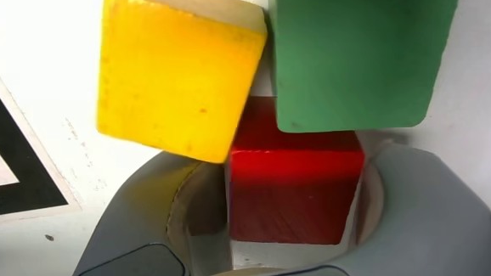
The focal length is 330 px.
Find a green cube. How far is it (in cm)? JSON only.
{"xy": [362, 31], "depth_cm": 7.6}
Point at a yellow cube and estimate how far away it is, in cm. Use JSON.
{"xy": [183, 48], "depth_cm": 8.3}
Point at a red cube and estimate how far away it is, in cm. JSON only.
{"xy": [292, 181], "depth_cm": 10.1}
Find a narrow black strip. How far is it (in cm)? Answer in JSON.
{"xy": [35, 193], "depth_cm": 16.9}
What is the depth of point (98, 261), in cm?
7.3
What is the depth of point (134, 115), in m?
0.094
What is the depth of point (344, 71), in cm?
8.2
